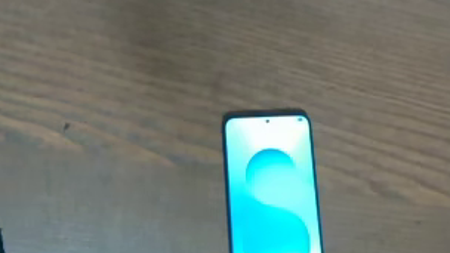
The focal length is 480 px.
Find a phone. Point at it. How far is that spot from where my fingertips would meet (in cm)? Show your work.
Where the fingertips would meet: pixel (230, 250), depth ≈ 9.5 cm
Phone: pixel (276, 234), depth ≈ 38.1 cm
Ahead = object depth - fingertip depth = 38.1 - 9.5 = 28.6 cm
Right of the fingertips ≈ 3.3 cm
Down from the fingertips ≈ 8.9 cm
Total distance = √(ahead² + right² + down²) = √(28.6² + 3.3² + 8.9²) = 30.1 cm
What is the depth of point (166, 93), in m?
0.397
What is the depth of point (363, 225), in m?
0.405
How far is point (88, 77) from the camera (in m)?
0.387
